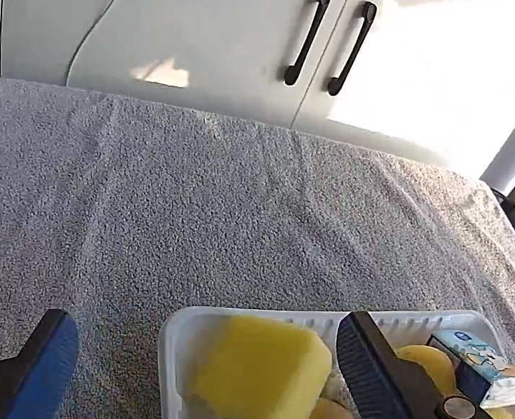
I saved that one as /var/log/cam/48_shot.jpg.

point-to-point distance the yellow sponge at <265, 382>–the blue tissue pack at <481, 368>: 6.3 inches
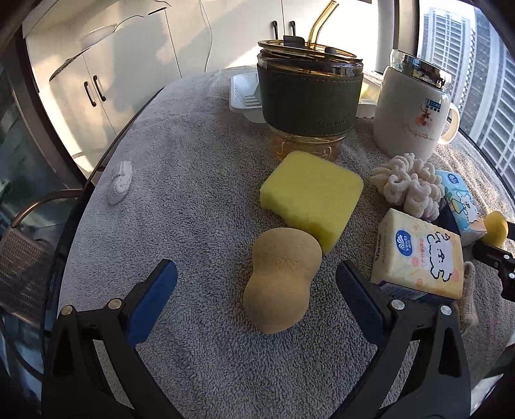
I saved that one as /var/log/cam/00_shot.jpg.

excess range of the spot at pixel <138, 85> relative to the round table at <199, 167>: 14.4 inches
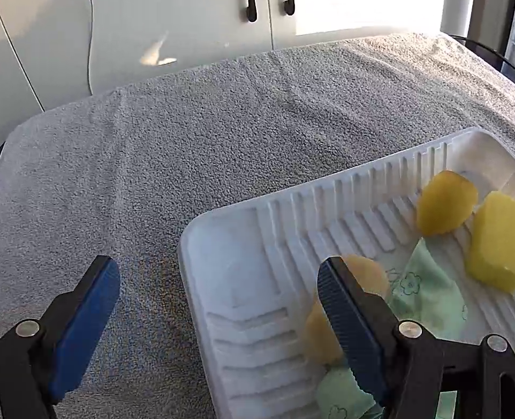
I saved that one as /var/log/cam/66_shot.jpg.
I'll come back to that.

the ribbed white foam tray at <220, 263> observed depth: 8.1 inches
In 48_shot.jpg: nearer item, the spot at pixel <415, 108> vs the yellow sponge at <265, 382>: the yellow sponge at <265, 382>
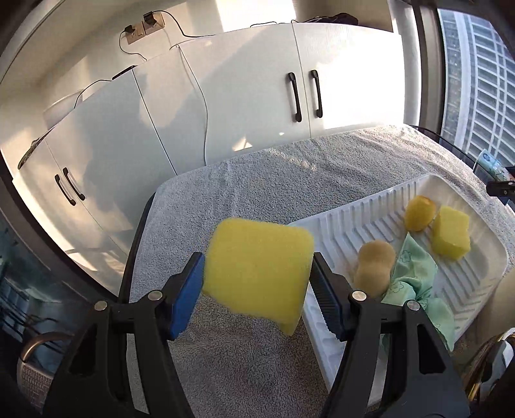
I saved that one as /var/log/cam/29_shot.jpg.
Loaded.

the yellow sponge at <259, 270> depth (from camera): 4.1 inches
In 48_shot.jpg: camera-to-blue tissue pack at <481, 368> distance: 10.4 inches
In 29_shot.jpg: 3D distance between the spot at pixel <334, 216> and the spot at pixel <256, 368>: 7.0 inches
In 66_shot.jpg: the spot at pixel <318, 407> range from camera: 6.1 inches
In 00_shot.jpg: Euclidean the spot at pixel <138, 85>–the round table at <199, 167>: 26.7 inches
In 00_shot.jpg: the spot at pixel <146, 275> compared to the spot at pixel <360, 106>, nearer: the spot at pixel <146, 275>
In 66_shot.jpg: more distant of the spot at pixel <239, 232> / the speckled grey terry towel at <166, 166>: the speckled grey terry towel at <166, 166>
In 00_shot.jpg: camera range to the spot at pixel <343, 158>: 7.4 inches
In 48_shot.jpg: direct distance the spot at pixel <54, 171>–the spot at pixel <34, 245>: 3.0 inches
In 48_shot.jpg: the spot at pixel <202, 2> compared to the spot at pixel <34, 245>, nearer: the spot at pixel <34, 245>
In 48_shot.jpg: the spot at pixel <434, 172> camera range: 21.5 inches
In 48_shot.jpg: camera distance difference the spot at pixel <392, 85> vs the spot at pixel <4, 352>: 13.8 inches
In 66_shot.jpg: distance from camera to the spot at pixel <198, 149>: 11.3 inches
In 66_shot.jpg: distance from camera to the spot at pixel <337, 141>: 11.1 inches
